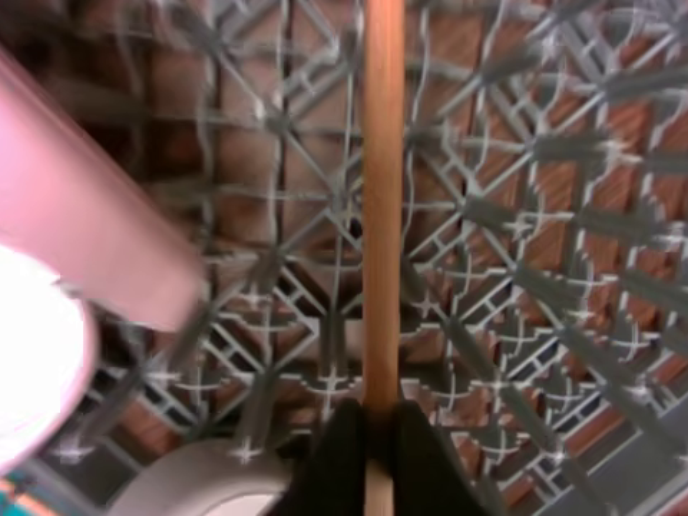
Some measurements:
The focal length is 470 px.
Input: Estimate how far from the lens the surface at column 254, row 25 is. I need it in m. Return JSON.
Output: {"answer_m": 0.245}
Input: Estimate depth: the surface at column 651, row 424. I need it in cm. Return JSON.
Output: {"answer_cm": 25.4}
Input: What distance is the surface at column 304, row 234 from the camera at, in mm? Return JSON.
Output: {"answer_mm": 274}
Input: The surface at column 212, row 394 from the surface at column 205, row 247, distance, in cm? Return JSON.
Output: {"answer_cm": 9.4}
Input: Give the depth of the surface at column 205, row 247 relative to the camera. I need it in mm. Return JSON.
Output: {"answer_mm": 274}
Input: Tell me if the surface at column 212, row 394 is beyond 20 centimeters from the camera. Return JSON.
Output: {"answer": true}
